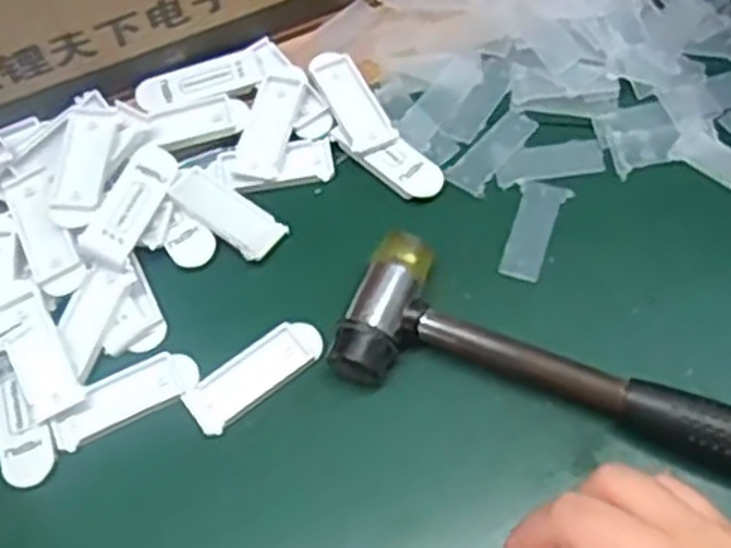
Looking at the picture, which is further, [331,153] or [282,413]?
[331,153]

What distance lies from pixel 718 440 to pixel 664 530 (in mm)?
59

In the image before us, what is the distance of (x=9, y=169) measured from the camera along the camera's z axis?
372mm

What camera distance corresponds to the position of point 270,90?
39.4 centimetres

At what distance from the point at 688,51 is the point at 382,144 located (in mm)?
150

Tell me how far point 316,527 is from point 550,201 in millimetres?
168

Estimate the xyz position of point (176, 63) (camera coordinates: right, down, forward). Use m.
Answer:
(-0.087, -0.096, 0.398)

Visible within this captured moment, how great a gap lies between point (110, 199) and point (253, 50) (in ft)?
0.34

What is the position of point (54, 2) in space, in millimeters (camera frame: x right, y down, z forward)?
(-121, -106, 341)

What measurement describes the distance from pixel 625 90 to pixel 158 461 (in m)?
0.26

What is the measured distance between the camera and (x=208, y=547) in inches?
12.40

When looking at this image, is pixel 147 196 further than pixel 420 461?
Yes

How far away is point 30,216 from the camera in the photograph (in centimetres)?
36.3

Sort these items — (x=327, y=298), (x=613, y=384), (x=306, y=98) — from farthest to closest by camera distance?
(x=306, y=98), (x=327, y=298), (x=613, y=384)

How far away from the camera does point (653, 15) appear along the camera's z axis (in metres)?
0.41

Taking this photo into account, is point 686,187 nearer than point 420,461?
No

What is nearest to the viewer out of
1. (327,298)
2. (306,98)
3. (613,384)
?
(613,384)

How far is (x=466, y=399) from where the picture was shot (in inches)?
13.20

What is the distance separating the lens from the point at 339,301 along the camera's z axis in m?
0.36

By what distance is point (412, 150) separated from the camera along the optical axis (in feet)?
1.26

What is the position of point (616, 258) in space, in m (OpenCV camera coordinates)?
(0.105, -0.007, 0.363)

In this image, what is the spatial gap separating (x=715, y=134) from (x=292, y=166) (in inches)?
7.37

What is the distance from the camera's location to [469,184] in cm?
37.9
